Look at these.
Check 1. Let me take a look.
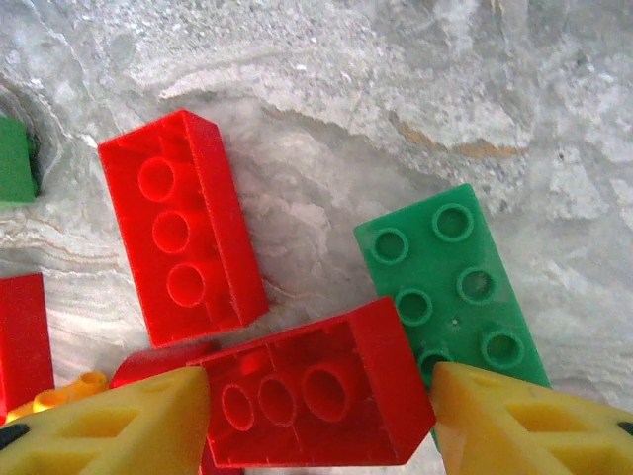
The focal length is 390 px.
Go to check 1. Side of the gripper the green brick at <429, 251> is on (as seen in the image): right
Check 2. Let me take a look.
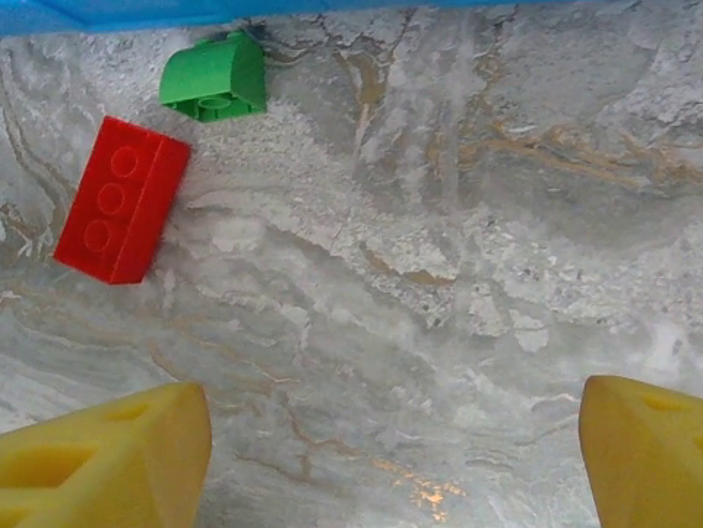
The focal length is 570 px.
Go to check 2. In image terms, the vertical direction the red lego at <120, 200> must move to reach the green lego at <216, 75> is up.
